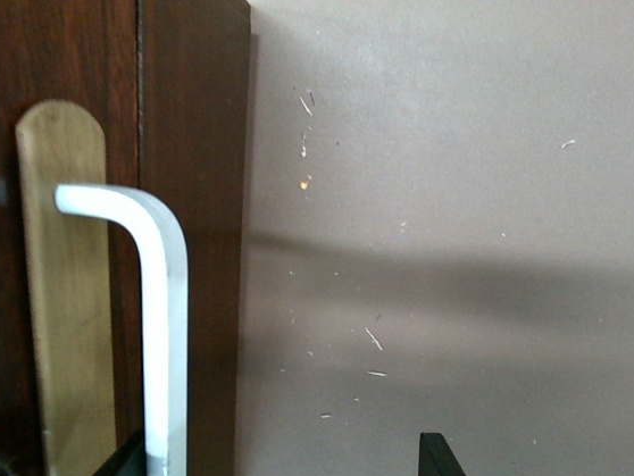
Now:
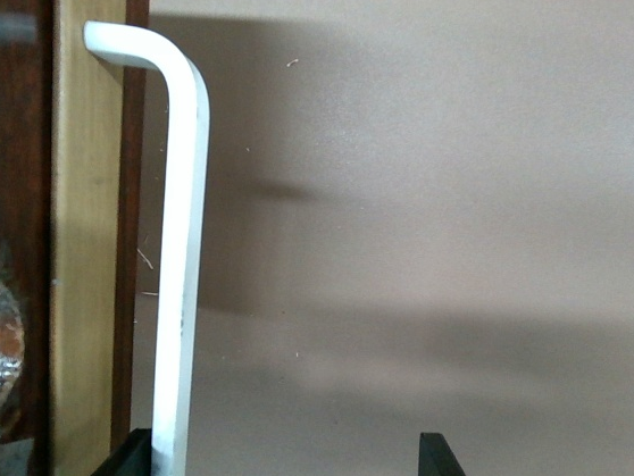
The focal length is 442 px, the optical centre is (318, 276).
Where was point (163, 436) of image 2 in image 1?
moved
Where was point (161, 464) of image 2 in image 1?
moved
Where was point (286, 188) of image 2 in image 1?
[551, 278]
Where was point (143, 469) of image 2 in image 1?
on the gripper
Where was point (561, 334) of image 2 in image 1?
out of view
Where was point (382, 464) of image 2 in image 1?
out of view
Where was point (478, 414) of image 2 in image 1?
out of view
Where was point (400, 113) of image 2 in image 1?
out of view
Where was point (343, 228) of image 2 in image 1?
[613, 323]
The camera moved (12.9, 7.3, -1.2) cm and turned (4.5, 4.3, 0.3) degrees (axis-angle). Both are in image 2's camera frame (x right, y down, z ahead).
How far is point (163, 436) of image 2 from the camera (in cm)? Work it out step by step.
In image 1: it moved, so can't triangulate
Depth by eye ≈ 13.2 cm
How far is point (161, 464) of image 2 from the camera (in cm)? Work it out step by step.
In image 1: it moved, so can't triangulate
Depth by eye ≈ 13.4 cm
